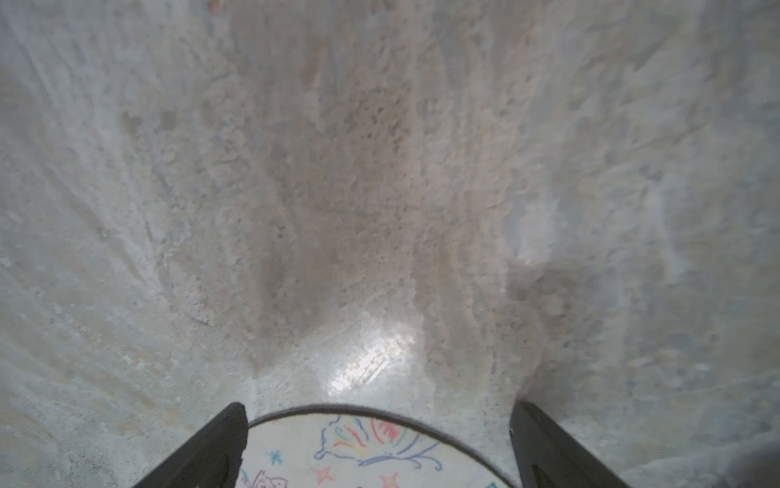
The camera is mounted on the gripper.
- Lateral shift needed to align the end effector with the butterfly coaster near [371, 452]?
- Laterally, the butterfly coaster near [371, 452] lies away from the gripper tips by 0.4 centimetres to the left.
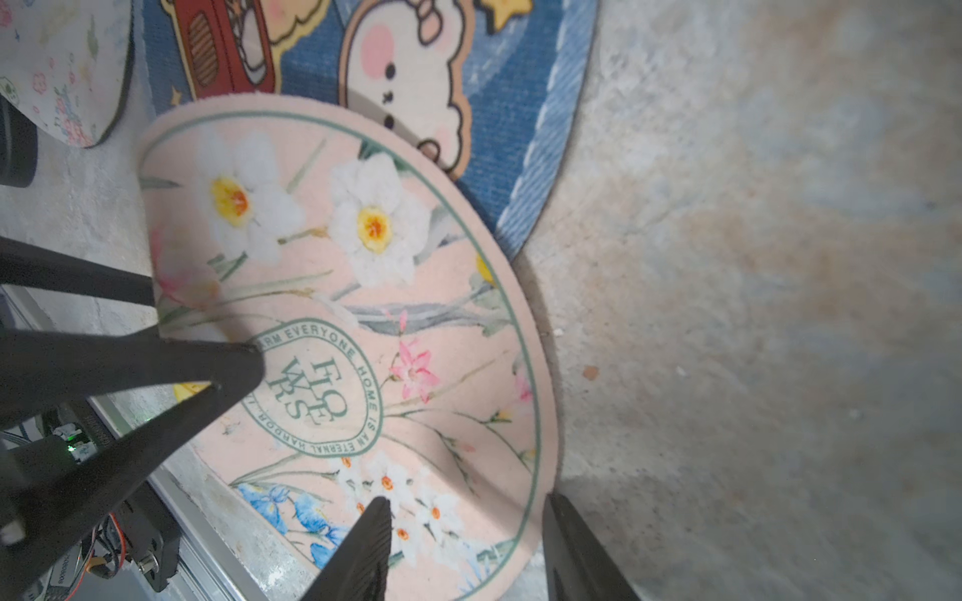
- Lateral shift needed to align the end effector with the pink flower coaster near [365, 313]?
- Laterally, the pink flower coaster near [365, 313] lies away from the gripper tips by 3.3 centimetres to the left.
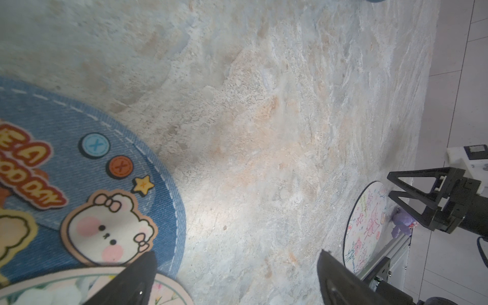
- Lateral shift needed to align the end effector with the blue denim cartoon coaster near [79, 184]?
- Laterally, the blue denim cartoon coaster near [79, 184] lies away from the gripper tips by 9.2 centimetres to the left.
